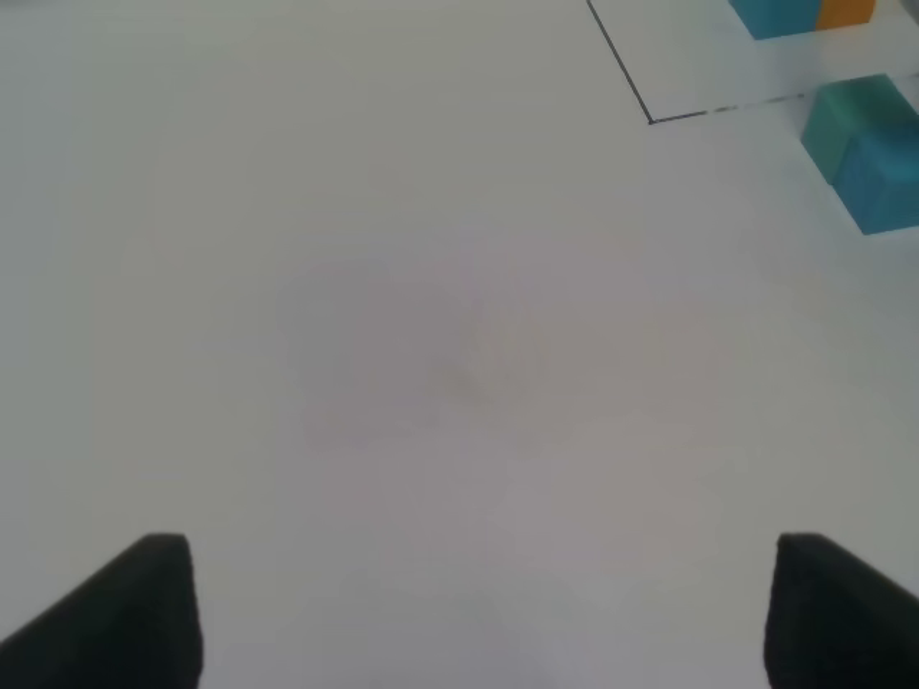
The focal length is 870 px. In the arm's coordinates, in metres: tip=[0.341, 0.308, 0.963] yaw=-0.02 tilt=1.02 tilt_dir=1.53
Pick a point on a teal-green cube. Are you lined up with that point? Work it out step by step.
Teal-green cube: at (853, 106)
Where the gripper would land if it went straight down: below the picture
Offset right in the picture ≈ 0.216 m
Offset up in the picture ≈ 0.335 m
Picture right, in the arm's axes = (cos(yaw), sin(yaw)) = (cos(-0.02), sin(-0.02)) = (1.000, -0.020)
Picture up, in the arm's axes = (-sin(yaw), cos(yaw)) = (0.020, 1.000)
Move = offset right * picture right + offset up * picture up = 0.216 * (1.000, -0.020) + 0.335 * (0.020, 1.000) = (0.223, 0.331) m
New position = tip + move = (0.341, 0.308) + (0.223, 0.331) = (0.564, 0.639) m
Length of the move = sqrt(0.223^2 + 0.331^2) = 0.399 m
Lined up (within 0.02 m)? 0.399 >= 0.02, so no
